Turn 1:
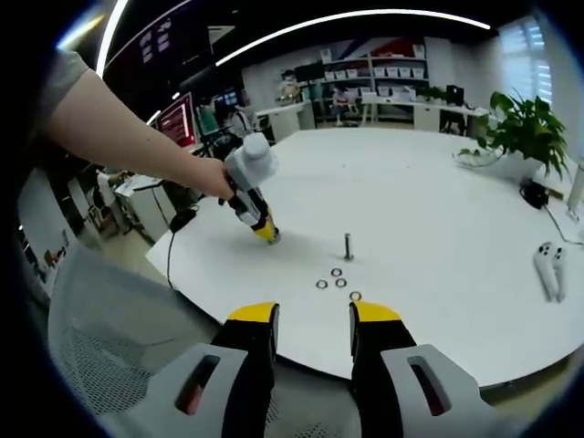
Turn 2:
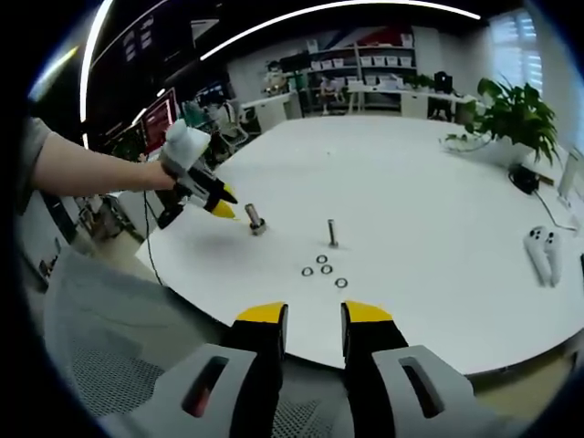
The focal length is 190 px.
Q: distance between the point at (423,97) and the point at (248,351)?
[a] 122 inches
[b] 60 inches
[a] 122 inches
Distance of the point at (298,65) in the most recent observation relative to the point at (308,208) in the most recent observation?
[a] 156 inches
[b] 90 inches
[a] 156 inches
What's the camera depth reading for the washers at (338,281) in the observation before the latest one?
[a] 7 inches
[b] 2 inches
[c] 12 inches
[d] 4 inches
[c] 12 inches
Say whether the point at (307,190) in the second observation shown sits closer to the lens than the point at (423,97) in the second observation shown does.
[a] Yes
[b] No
[a] Yes
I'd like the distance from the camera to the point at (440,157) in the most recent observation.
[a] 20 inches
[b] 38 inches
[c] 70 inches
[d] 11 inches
[a] 20 inches
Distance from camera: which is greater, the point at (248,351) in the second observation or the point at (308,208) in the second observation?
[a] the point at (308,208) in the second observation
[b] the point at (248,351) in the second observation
[a] the point at (308,208) in the second observation
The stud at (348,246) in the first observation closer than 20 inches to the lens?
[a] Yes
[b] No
[a] Yes
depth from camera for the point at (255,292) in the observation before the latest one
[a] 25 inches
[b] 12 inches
[b] 12 inches
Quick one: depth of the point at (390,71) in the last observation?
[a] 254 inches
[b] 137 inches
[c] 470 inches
[b] 137 inches
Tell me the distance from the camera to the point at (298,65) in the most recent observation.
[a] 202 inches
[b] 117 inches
[b] 117 inches
